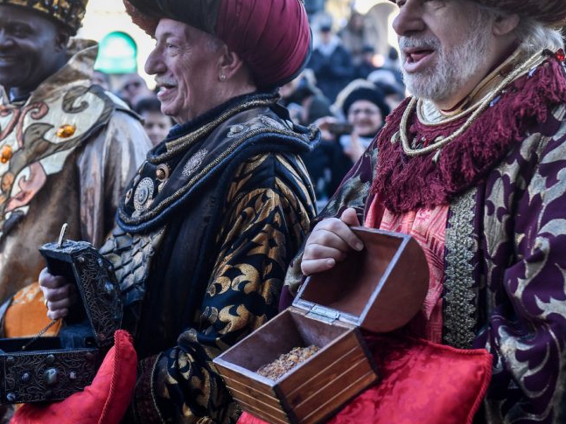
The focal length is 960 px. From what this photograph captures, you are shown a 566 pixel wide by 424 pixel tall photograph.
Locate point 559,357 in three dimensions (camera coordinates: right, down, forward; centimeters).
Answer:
(50, 26, 176)

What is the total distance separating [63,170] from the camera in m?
3.40

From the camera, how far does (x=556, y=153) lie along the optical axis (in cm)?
190

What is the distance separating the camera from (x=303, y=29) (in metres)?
2.98

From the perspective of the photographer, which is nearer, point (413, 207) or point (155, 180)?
point (413, 207)

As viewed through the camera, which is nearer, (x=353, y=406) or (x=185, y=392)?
(x=353, y=406)

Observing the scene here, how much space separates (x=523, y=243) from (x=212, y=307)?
3.24 ft

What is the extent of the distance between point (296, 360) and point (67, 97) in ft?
6.34

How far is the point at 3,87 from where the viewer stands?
3.69 meters

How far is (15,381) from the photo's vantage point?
2.53 metres

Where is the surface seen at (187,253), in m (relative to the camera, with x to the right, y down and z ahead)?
(-0.27, 0.12, 2.72)

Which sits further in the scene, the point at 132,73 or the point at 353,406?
the point at 132,73

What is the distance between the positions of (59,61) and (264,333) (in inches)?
77.6

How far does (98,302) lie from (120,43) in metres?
8.70

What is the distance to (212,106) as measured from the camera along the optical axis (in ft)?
9.66

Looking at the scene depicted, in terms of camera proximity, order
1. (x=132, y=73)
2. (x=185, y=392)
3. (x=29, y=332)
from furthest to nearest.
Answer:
(x=132, y=73)
(x=29, y=332)
(x=185, y=392)

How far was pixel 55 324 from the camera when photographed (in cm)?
296

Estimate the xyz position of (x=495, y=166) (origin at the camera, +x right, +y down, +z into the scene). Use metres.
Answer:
(0.44, -0.09, 1.99)

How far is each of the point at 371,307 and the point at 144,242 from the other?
1.11 metres

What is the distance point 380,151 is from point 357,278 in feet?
1.36

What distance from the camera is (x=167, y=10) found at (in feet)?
9.40

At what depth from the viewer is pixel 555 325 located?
176cm

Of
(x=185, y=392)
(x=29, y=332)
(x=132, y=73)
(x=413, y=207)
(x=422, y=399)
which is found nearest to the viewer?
(x=422, y=399)
